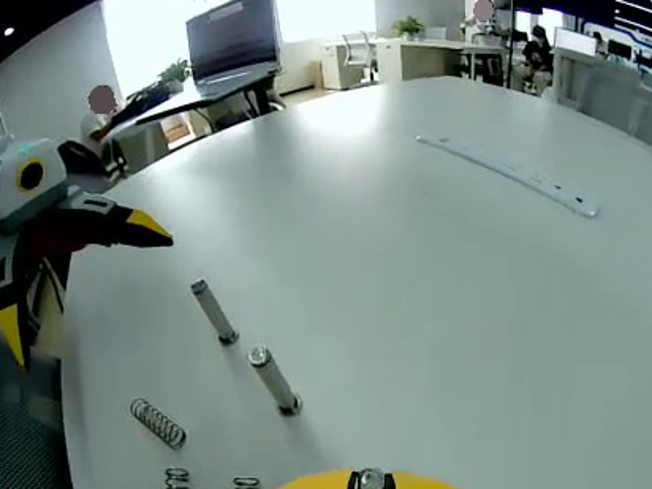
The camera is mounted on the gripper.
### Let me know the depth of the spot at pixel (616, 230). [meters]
0.284 meters

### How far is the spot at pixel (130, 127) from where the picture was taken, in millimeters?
1732 millimeters

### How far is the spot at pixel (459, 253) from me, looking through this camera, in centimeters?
28.2 centimeters

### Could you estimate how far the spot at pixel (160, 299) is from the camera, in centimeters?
29.8 centimeters

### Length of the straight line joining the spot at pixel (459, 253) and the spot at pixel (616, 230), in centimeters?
21.8 centimeters

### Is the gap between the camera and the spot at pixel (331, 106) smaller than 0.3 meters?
no

